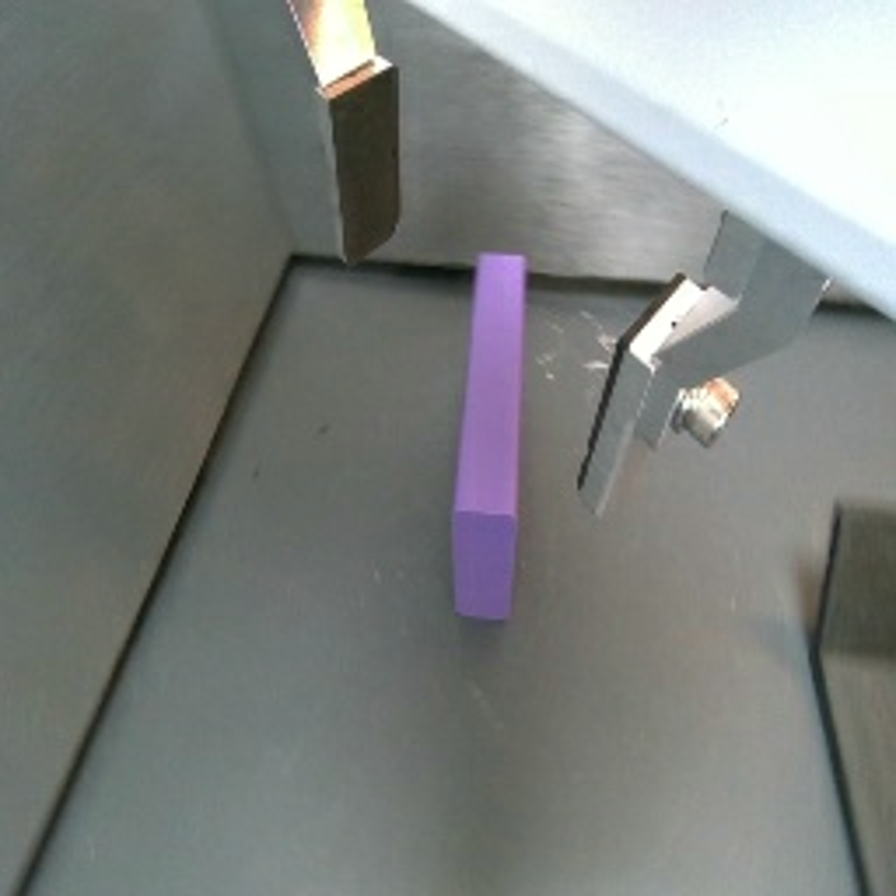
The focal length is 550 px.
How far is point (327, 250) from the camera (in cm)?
31.3
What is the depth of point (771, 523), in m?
0.223
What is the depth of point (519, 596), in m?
0.212
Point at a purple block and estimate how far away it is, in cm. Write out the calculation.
Pixel: (491, 435)
Edge pixels: (463, 436), (515, 438)
Apparent size = √((515 - 463)² + (438 - 436)²) = 52 px
Real size ≈ 1.7 cm
Distance from the camera = focal length × real size / apparent size = 550 × 1.7 / 52 = 18.0 cm
